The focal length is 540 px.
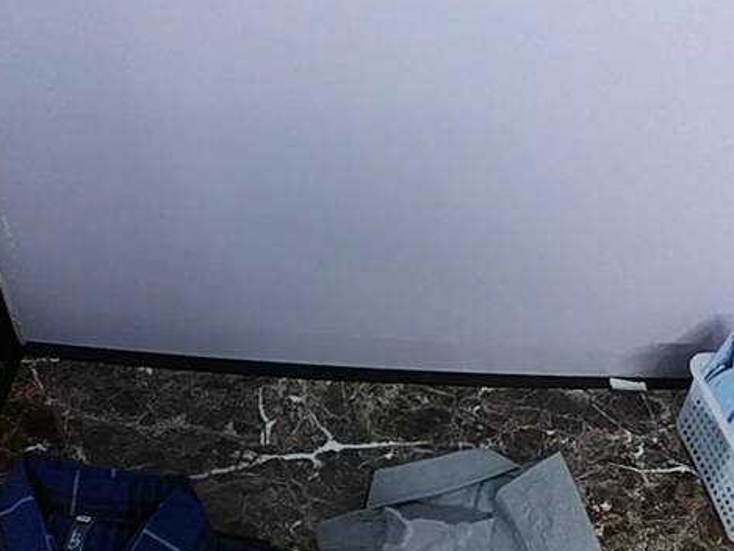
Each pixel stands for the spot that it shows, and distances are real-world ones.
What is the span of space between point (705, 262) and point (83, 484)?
69.0cm

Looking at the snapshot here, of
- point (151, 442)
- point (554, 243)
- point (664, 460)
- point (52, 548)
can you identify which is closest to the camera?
point (52, 548)

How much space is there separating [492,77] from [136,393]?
0.458m

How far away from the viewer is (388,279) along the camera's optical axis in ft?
1.788

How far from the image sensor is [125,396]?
0.514 metres

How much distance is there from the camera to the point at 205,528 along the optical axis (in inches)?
13.46

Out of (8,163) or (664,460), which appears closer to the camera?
(8,163)

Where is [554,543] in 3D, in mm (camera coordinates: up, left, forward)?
(-248, -173, 434)

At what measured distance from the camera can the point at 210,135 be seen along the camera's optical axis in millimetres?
429

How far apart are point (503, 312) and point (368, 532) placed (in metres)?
0.287

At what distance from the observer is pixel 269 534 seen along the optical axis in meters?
0.435

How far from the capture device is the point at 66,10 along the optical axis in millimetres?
342

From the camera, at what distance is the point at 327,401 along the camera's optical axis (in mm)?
564

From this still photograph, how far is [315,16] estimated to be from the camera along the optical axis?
375 millimetres

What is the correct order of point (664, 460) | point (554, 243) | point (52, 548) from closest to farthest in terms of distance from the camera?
point (52, 548), point (554, 243), point (664, 460)

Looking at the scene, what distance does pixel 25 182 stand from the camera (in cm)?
43.0

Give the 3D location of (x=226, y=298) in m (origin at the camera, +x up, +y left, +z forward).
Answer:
(-0.022, 0.146, 0.543)

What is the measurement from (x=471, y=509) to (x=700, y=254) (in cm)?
40.2

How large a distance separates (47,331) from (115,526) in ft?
1.037

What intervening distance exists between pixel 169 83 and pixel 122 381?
31.3 cm

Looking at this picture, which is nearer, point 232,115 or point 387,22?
point 387,22

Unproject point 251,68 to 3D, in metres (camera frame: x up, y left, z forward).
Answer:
(0.163, 0.092, 0.396)

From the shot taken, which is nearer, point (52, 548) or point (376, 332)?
point (52, 548)
